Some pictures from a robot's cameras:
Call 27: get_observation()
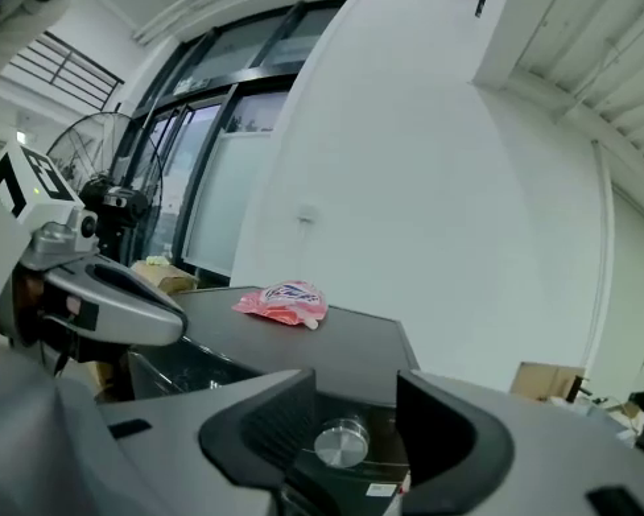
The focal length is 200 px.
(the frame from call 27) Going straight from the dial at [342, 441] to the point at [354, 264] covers 85.7 cm.
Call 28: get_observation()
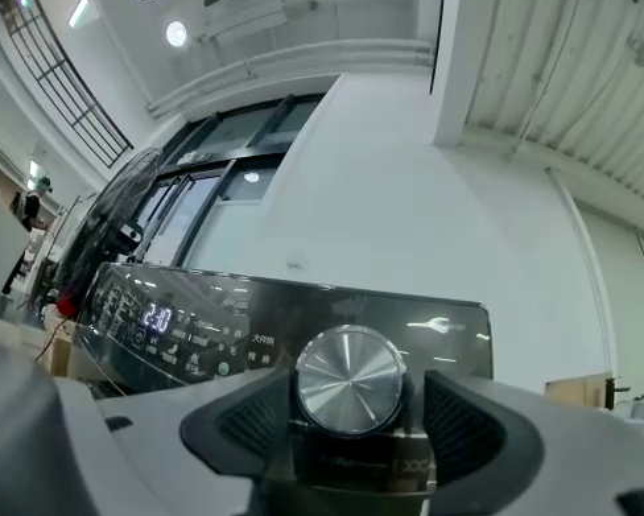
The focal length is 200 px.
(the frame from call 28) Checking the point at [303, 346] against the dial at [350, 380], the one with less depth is the dial at [350, 380].
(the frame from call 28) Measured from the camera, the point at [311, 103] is 326.4 cm away.
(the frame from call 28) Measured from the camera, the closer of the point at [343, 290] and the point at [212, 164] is the point at [343, 290].
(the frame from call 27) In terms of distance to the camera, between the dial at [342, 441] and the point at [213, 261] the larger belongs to the point at [213, 261].
